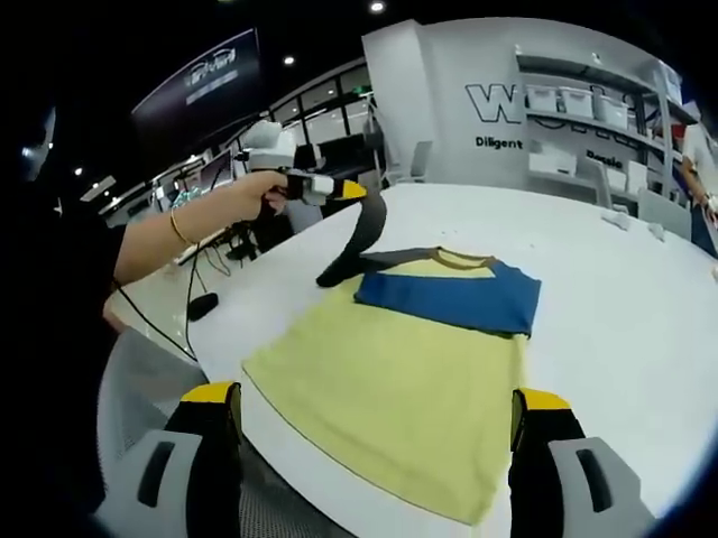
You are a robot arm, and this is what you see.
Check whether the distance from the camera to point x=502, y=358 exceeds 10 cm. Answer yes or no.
Yes

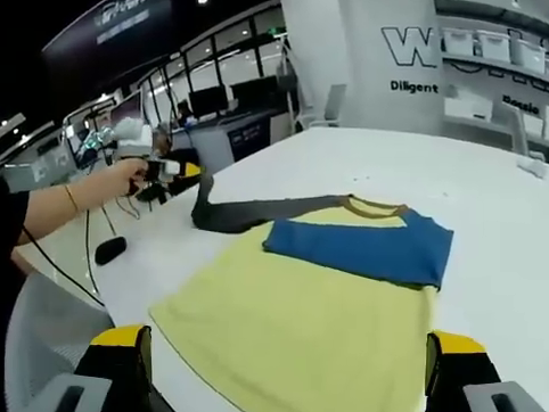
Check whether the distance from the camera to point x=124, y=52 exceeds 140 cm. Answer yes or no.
Yes

